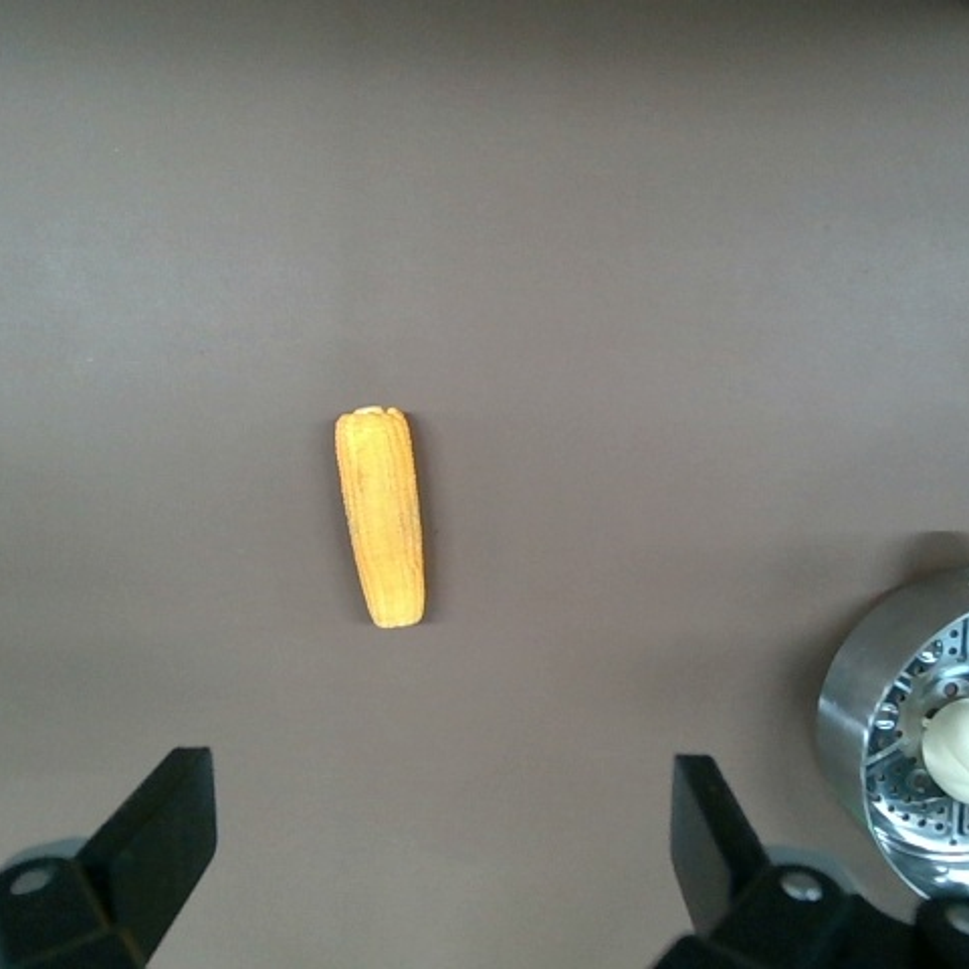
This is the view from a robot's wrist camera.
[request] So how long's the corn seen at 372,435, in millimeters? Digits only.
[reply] 155
